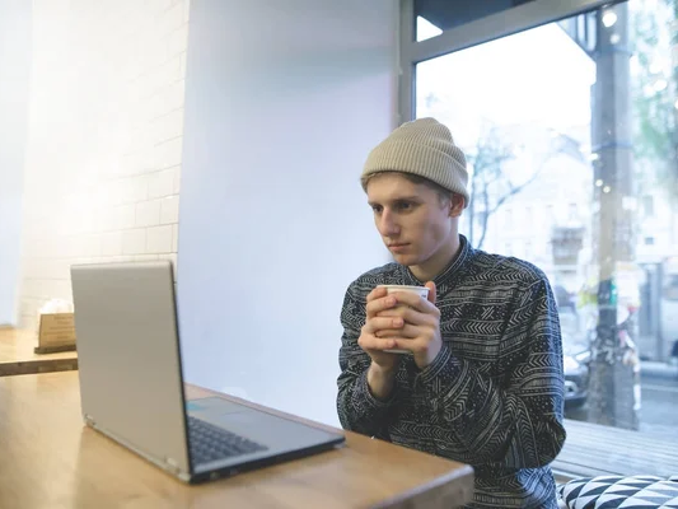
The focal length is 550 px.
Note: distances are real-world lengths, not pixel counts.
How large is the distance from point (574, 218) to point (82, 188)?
6.90ft

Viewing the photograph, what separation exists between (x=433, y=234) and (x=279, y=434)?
518 mm

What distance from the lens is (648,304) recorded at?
1.73m

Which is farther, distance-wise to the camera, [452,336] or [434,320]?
[452,336]

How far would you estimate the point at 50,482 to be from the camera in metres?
0.67

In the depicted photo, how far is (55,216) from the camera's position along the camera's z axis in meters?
2.77

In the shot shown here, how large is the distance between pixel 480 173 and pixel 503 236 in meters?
0.29

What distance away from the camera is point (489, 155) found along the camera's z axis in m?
2.26

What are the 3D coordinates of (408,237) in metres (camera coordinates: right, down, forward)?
(0.14, -0.03, 1.11)

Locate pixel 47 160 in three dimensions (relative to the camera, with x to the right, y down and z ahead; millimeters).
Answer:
(-1487, -477, 2853)

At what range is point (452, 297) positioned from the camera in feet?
3.79

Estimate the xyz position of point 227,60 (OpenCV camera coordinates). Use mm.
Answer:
(-388, -674, 1931)

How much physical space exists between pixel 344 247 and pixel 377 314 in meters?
1.39

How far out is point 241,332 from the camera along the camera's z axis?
6.33ft

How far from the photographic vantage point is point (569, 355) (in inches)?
75.7

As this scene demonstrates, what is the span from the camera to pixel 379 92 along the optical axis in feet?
8.14

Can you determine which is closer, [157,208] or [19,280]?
[157,208]

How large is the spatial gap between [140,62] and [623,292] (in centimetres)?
193

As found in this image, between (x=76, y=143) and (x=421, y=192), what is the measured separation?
81.8 inches

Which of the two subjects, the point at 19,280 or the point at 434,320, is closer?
the point at 434,320

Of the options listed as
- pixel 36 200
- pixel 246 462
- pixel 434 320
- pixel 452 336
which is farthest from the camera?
pixel 36 200

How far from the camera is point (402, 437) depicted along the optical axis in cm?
114

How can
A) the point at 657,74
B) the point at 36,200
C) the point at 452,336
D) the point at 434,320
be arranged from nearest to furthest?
1. the point at 434,320
2. the point at 452,336
3. the point at 657,74
4. the point at 36,200
